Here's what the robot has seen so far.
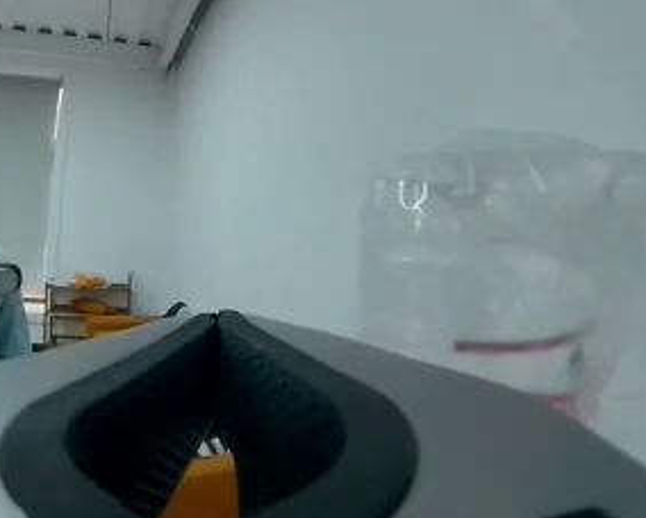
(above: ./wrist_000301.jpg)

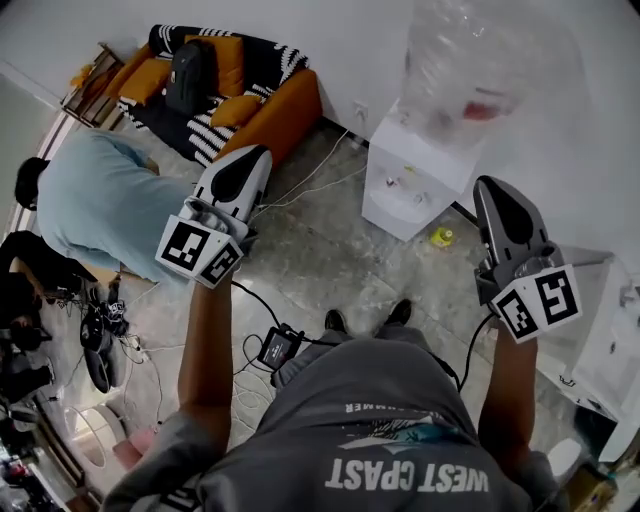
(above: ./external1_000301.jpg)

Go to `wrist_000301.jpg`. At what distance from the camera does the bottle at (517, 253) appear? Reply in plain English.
It's roughly 0.26 metres from the lens.
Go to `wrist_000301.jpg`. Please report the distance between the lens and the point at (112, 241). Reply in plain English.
About 2.39 metres.
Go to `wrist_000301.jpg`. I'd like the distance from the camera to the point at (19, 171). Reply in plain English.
It's 2.01 metres away.
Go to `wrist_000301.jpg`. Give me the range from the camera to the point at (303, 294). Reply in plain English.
Roughly 1.05 metres from the viewpoint.
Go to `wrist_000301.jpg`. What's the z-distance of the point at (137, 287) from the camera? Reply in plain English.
The depth is 2.51 metres.
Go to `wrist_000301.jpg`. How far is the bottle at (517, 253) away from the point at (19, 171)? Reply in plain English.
Close to 3.15 metres.
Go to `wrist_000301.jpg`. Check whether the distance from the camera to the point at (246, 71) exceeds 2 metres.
No
